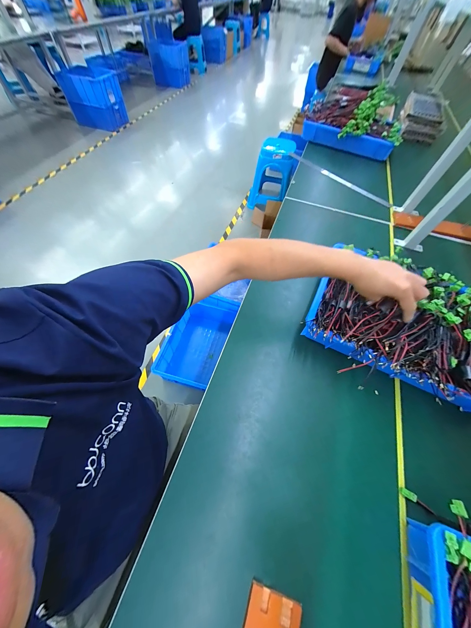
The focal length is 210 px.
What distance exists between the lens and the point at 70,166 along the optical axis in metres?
1.925

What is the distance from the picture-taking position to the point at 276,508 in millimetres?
356

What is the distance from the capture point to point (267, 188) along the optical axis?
2011 mm

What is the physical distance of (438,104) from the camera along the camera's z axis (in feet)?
3.740

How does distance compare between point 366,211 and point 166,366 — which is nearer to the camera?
point 366,211

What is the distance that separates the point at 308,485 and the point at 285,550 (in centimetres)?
9.5

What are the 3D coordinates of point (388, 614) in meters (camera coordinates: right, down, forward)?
(0.217, 0.427, 0.292)

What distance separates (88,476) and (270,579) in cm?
33.2

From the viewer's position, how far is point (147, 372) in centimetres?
115.0

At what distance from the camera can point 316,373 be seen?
0.463 m

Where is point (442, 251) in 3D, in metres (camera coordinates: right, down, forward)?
(0.690, -0.208, 0.684)

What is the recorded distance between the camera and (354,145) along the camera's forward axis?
3.138 ft

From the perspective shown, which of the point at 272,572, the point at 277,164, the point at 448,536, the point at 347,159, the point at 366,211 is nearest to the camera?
the point at 448,536

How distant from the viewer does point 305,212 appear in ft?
2.600

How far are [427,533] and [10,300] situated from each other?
57.7 cm

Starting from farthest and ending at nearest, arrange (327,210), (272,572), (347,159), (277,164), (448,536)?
(277,164)
(347,159)
(327,210)
(272,572)
(448,536)

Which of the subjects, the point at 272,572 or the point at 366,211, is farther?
the point at 366,211

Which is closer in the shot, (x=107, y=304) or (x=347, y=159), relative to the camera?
(x=107, y=304)

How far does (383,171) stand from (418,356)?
106.7cm

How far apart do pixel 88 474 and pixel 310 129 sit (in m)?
1.456

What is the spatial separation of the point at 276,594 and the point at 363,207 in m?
1.104

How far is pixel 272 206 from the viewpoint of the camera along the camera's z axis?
1.522m

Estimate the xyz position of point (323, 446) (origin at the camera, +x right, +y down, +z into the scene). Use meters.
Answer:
(0.168, 0.253, 0.392)
